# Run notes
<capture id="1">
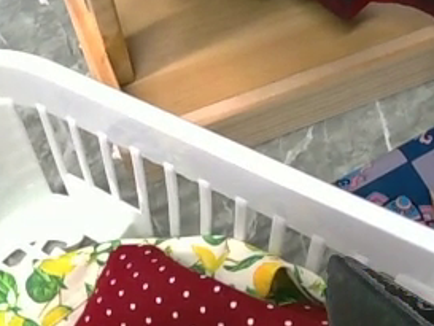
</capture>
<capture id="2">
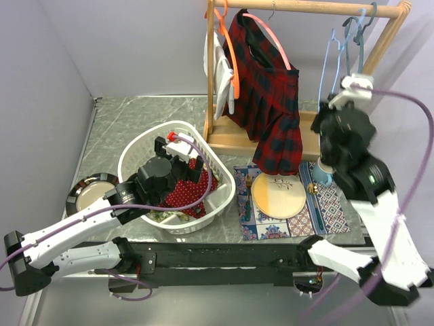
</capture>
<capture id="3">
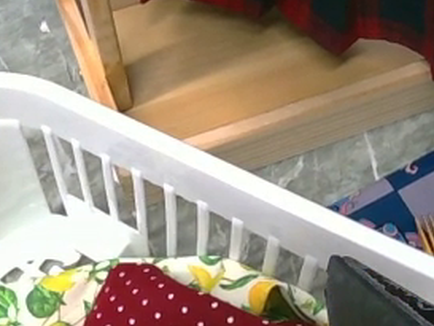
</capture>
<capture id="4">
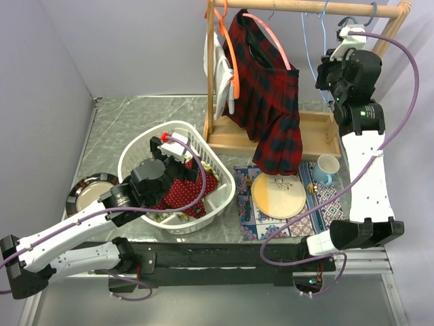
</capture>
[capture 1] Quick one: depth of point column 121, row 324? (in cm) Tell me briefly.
Close to 31.7 cm.
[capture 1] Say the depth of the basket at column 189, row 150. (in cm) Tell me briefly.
Maybe 31.2 cm.
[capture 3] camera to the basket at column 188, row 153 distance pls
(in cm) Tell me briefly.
Depth: 32.6 cm.
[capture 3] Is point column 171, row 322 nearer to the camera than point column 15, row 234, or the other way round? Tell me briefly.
Going with point column 171, row 322.
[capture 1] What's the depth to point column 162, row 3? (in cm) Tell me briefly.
It's roughly 57.3 cm from the lens.
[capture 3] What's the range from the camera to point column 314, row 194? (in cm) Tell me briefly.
Depth: 49.8 cm.
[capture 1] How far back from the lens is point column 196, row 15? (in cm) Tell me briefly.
Roughly 56.3 cm.
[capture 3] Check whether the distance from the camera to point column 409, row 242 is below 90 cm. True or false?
true
